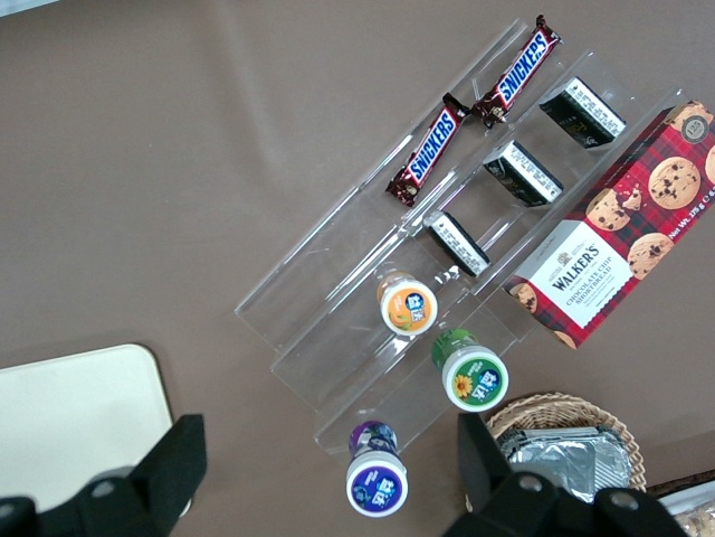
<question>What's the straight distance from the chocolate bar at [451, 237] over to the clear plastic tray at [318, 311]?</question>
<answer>22.9 centimeters</answer>
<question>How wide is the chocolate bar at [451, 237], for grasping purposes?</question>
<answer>2.7 centimeters</answer>
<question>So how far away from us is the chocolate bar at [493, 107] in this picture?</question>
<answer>51.3 centimeters</answer>
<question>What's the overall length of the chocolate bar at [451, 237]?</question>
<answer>7.6 centimeters</answer>
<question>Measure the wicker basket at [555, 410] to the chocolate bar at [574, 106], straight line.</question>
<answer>37.1 centimeters</answer>
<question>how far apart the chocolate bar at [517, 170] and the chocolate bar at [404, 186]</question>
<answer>13.9 centimeters</answer>
